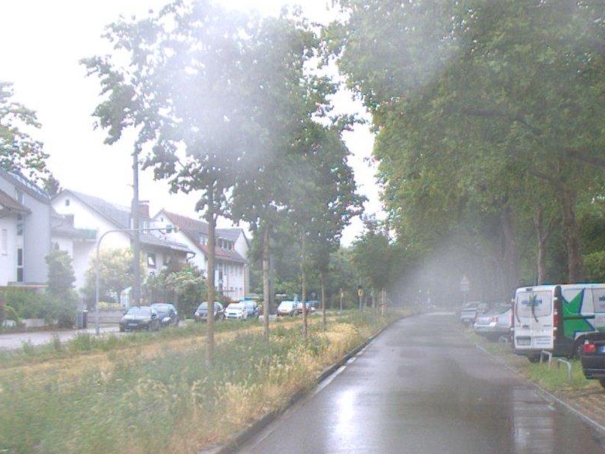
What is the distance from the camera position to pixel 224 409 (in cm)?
1376

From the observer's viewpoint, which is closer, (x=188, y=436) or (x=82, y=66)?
(x=188, y=436)

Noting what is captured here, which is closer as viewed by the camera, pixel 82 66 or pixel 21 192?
pixel 82 66

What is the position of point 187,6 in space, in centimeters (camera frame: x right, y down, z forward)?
(-163, -300, 1784)

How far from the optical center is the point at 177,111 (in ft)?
58.2

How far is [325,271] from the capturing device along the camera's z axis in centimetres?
3860

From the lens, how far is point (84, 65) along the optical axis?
57.4 feet

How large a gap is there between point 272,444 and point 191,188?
5253 mm

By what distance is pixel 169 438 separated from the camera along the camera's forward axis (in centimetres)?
1067

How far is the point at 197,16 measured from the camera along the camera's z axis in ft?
54.8

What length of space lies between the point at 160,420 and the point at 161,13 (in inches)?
336

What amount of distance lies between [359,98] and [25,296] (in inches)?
1612

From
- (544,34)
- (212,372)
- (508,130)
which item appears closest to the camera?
(212,372)

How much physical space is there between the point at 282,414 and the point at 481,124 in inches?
810

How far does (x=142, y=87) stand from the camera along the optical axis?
57.9 ft

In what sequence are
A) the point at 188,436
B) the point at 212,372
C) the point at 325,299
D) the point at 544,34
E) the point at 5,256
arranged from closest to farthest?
1. the point at 188,436
2. the point at 212,372
3. the point at 544,34
4. the point at 325,299
5. the point at 5,256

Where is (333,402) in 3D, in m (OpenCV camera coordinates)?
(0.48, 2.58, 18.77)

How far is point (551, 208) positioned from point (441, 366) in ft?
69.3

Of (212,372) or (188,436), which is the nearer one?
(188,436)

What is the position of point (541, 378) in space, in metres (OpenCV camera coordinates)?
(4.83, 2.92, 24.28)

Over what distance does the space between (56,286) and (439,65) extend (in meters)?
43.9

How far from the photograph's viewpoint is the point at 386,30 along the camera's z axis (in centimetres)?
2853

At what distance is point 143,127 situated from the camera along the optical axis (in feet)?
58.5
